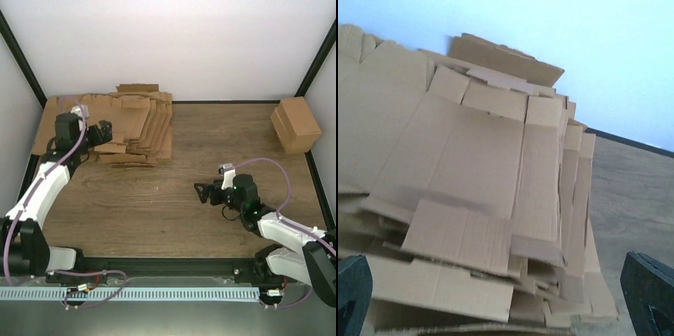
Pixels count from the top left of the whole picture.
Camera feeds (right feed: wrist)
<question>Judging from the image, how far is the point at (438, 269) from the paper box at pixel (457, 154)? Give it in mm.</question>
<answer>~144 millimetres.</answer>
<question>How far away from the viewer does the paper box at pixel (457, 154) sit? Give it in mm.</question>
<answer>~322 millimetres.</answer>
<question>Need to know the nearer one: the point at (592, 289) or the point at (438, 269).</question>
<answer>The point at (438, 269).</answer>
<question>How far away does the point at (481, 227) sit from the point where this was shot? Give it in mm.</question>
<answer>~245 millimetres.</answer>
<question>What is the range offset of the point at (666, 95) behind the point at (373, 193)? Give it in mm.</question>
<answer>~273 millimetres.</answer>
<question>What's the camera's distance to the point at (598, 252)? Give it in mm.</question>
<answer>~403 millimetres.</answer>
<question>What depth would a depth sensor at the camera report for the point at (539, 164)? Give it in mm.</question>
<answer>~353 millimetres.</answer>
